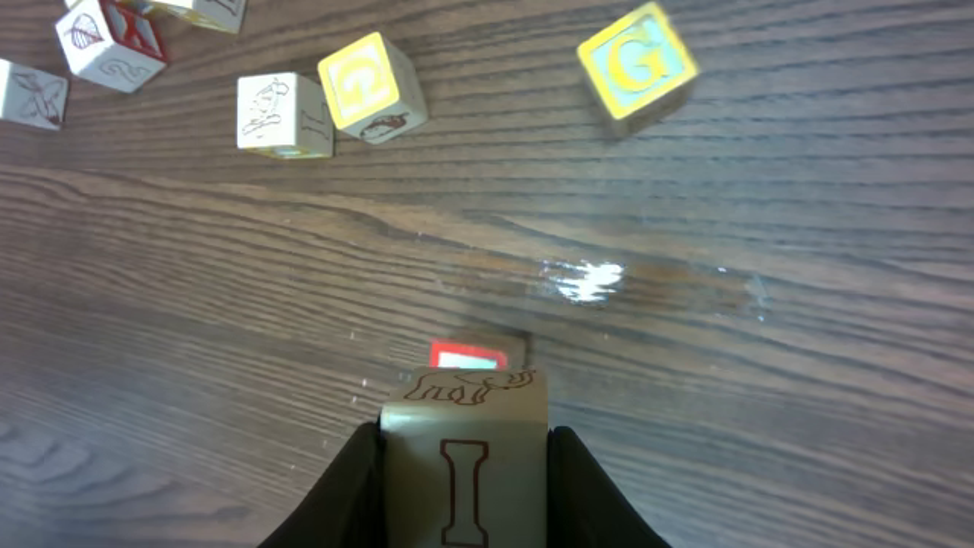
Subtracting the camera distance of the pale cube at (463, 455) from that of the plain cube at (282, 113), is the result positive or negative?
positive
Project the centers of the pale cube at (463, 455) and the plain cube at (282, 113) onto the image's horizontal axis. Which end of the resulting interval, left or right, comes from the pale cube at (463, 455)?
right
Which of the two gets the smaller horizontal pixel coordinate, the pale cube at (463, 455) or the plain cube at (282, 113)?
the plain cube
